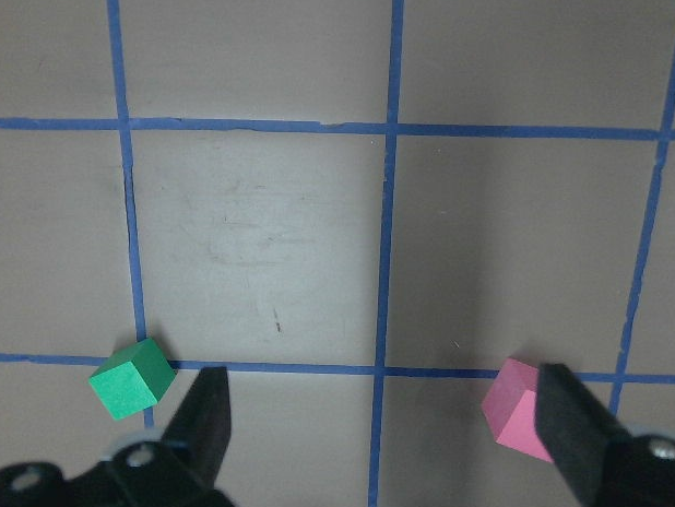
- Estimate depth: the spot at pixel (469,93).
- 43.8 centimetres
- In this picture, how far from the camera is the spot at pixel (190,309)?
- 50.3 centimetres
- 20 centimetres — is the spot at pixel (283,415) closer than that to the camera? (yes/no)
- No
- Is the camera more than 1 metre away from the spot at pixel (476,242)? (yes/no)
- No
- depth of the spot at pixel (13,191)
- 47.7 centimetres
